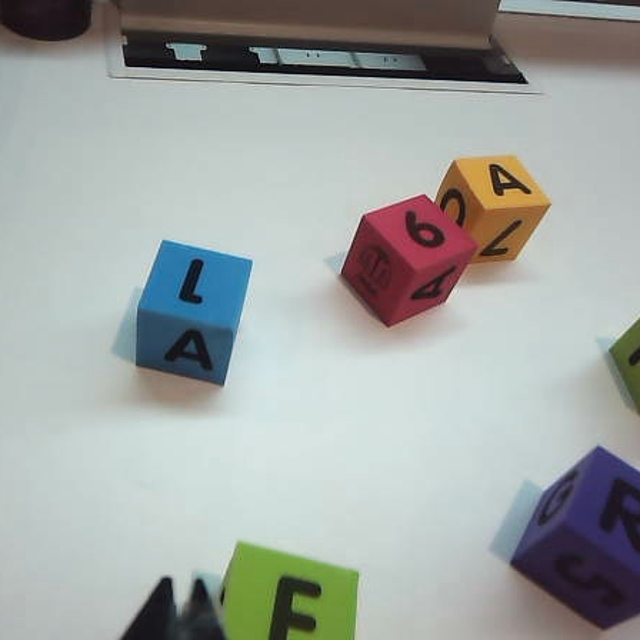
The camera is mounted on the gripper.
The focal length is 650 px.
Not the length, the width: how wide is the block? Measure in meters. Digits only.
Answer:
0.05
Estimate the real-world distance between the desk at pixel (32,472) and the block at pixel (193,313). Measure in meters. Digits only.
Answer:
0.11
